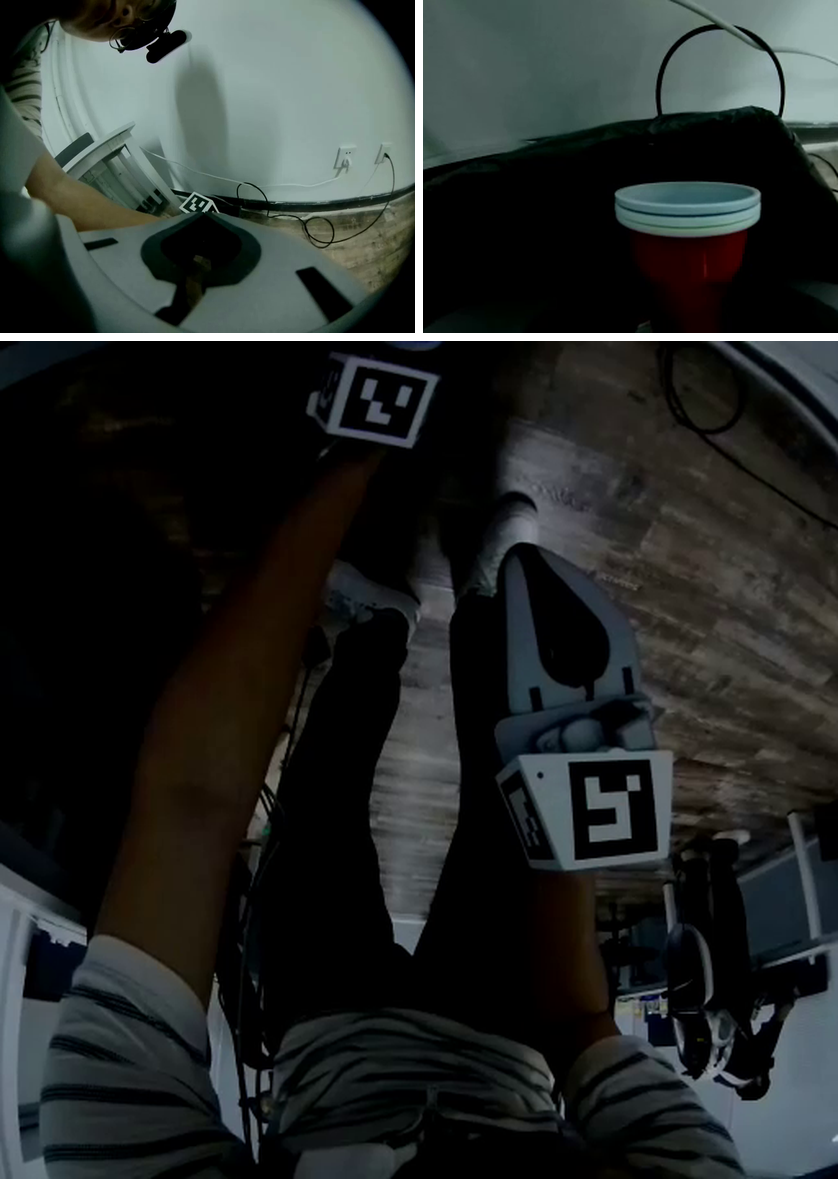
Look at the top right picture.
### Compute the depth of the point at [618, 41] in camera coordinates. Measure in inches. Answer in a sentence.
The depth of the point at [618, 41] is 8.6 inches.

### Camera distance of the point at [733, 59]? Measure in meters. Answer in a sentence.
From the lens, the point at [733, 59] is about 0.229 meters away.

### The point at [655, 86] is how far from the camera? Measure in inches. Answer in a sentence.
The camera is separated from the point at [655, 86] by 10.8 inches.

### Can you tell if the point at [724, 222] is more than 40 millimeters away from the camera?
yes

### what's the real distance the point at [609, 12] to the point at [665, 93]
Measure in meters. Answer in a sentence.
The point at [609, 12] and the point at [665, 93] sit about 0.139 meters from each other.

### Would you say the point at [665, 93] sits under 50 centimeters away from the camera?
yes

